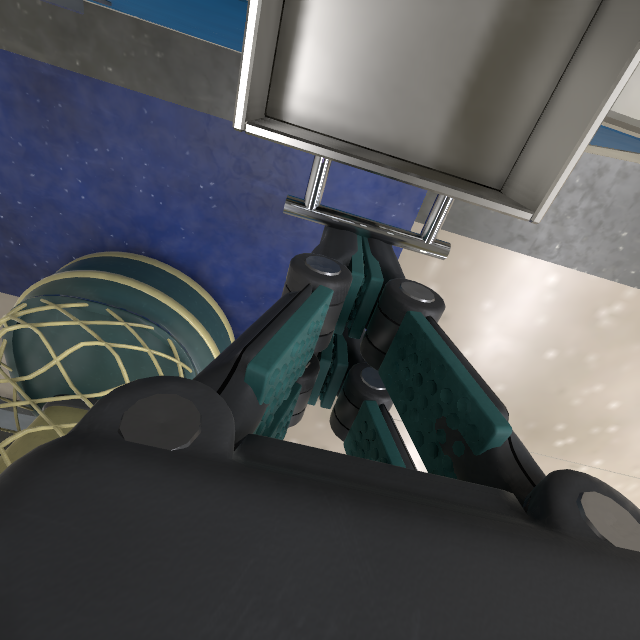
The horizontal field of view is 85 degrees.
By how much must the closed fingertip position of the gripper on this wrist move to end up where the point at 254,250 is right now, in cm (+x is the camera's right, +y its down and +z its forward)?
(-17.8, -17.4, 78.4)

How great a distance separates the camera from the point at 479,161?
0.116m

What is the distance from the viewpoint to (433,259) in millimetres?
903

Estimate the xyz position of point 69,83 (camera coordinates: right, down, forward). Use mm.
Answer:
(-527, -498, 737)

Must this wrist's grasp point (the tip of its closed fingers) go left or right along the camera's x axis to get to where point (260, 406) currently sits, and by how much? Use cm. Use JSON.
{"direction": "left", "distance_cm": 1.7}

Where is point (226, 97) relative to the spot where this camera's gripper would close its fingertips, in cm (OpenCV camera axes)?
(-20.4, -46.1, 60.8)

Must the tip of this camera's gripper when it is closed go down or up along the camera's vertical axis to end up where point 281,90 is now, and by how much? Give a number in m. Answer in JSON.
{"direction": "up", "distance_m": 0.064}

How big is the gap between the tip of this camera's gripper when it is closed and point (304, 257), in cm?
4.4

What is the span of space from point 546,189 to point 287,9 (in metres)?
0.088

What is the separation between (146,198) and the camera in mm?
856

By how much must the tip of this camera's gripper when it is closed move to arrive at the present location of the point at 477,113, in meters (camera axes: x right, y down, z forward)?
(0.042, -0.058, -0.020)

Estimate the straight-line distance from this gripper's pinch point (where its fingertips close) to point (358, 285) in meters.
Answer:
0.037

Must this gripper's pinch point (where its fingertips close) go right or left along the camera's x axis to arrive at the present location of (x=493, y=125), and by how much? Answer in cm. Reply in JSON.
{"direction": "right", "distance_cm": 4.7}

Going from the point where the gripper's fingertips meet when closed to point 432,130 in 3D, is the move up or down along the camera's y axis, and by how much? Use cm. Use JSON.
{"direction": "up", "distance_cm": 5.4}

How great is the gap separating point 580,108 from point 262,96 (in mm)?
87

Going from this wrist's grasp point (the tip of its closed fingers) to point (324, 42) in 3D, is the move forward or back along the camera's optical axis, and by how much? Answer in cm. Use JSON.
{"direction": "back", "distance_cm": 2.7}

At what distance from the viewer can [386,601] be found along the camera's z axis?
28 mm

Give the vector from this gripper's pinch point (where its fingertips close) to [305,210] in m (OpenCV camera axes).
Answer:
(-0.012, -0.028, -0.018)

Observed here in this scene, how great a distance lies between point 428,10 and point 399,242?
63 mm

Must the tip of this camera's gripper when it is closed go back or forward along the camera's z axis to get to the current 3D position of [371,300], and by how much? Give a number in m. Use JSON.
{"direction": "back", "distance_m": 0.035}
